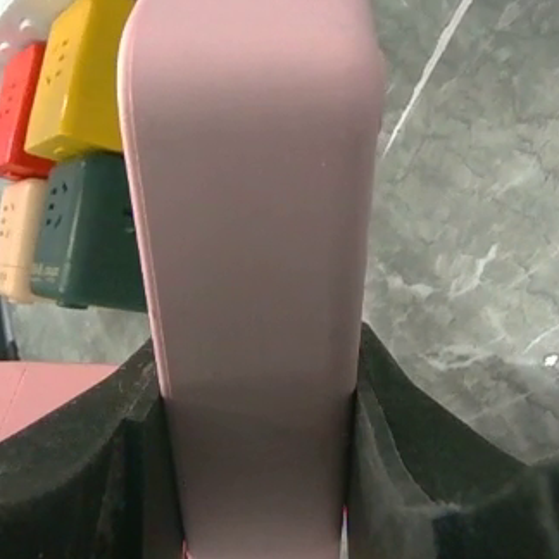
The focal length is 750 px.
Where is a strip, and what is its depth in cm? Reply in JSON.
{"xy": [254, 161], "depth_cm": 7.9}
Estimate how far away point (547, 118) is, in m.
0.18
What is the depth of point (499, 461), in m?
0.08
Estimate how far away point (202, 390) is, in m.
0.10
